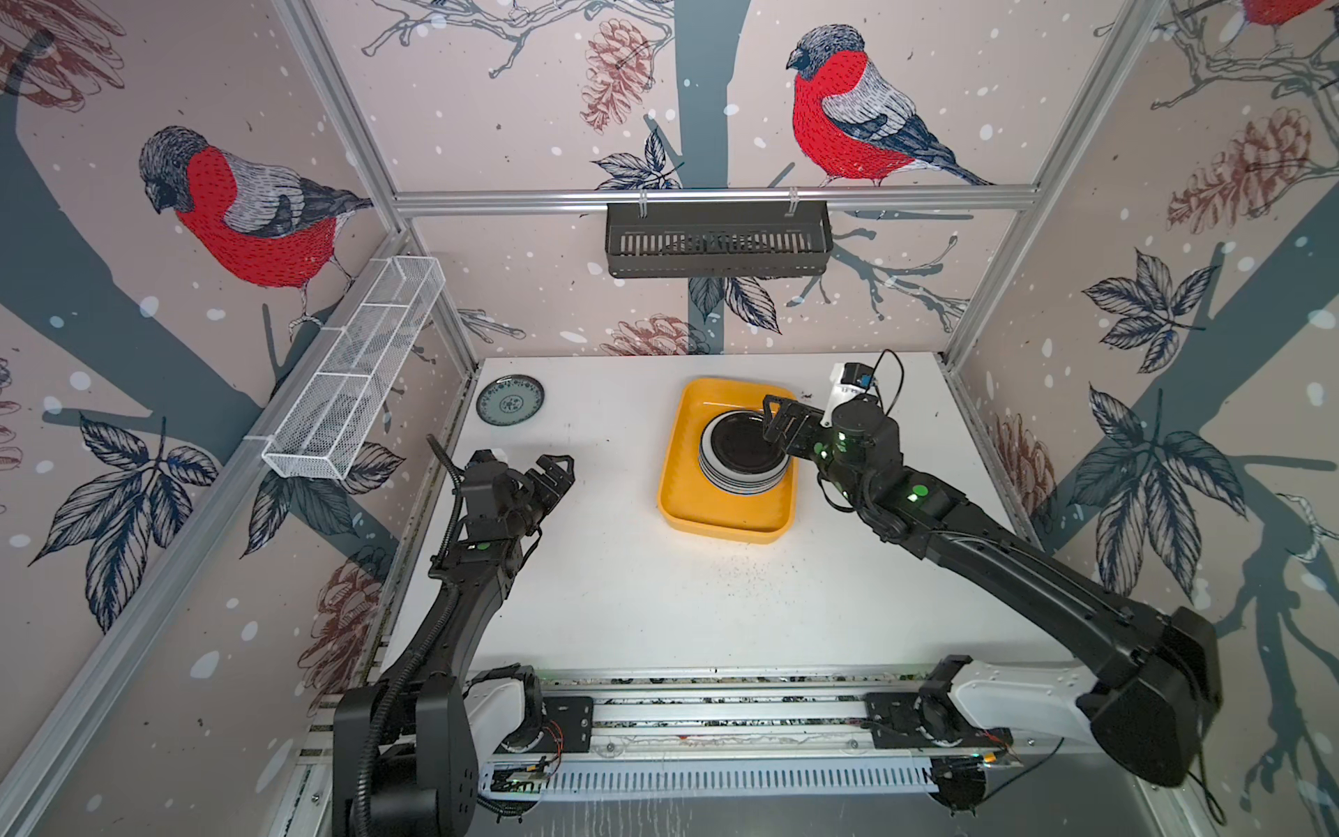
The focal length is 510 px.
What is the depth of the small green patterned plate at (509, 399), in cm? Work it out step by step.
Actual size ≈ 15.3 cm
Opposite edges: (475, 399), (543, 399)
Size in pixels = 543 - 475 = 68 px
Depth = focal length · actual size / size in pixels = 510 · 15.3 / 68 = 114.8 cm
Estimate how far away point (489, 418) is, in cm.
112.0
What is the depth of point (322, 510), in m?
0.789
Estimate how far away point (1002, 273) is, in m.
1.061
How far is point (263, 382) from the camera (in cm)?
70.2
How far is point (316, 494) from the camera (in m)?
0.778
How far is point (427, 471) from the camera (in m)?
1.090
